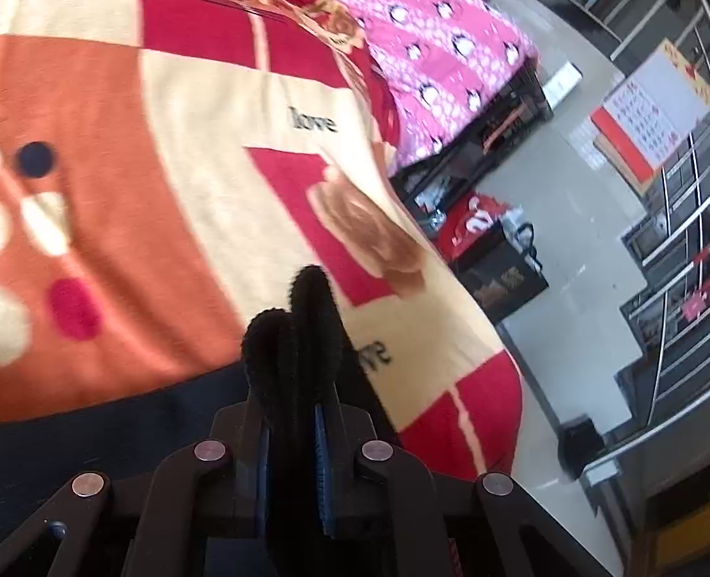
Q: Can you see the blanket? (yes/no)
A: yes
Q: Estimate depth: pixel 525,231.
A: The camera is 1.670 m from pixel 525,231.
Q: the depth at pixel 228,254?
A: Its depth is about 0.219 m.
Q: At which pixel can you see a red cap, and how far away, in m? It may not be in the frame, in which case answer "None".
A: None
